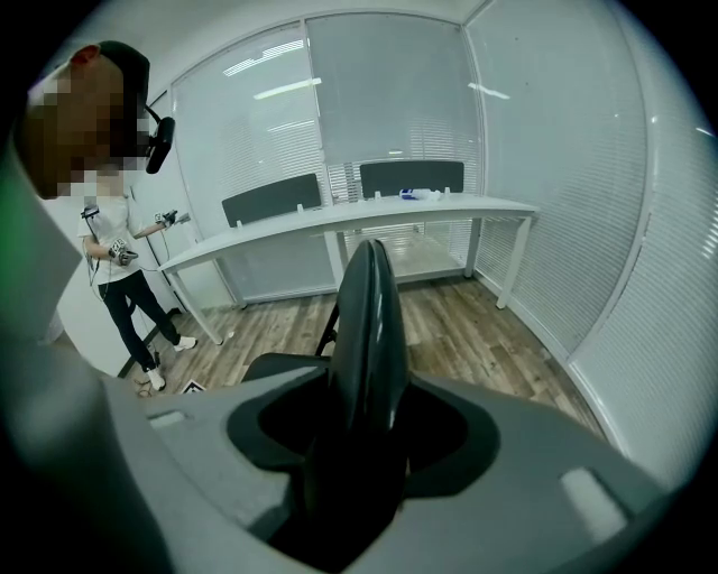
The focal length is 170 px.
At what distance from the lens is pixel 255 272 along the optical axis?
1442 mm

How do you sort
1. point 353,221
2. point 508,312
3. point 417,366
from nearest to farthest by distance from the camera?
point 353,221, point 417,366, point 508,312

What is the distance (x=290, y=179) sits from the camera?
39.96 inches

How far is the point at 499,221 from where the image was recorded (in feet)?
3.468

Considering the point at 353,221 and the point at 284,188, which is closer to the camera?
the point at 353,221

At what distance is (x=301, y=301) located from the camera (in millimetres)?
1532

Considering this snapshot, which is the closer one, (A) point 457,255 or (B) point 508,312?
(B) point 508,312

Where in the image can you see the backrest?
(366, 326)

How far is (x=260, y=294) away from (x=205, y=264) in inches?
25.82

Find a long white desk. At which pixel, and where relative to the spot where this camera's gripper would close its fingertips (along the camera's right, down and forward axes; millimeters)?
(359,213), offset (7, -371, 566)

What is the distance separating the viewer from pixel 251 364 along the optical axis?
20.17 inches

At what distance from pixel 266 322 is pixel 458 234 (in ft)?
6.179

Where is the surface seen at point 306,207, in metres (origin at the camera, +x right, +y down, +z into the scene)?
(-0.384, -0.593, 1.131)

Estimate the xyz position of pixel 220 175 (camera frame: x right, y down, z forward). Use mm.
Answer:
(-1086, -890, 942)

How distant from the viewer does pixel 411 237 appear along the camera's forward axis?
1400 mm

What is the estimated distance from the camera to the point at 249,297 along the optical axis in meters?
1.564

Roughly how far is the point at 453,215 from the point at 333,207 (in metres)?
0.678

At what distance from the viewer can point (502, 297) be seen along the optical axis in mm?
1047

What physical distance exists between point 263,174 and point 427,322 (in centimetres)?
159.5
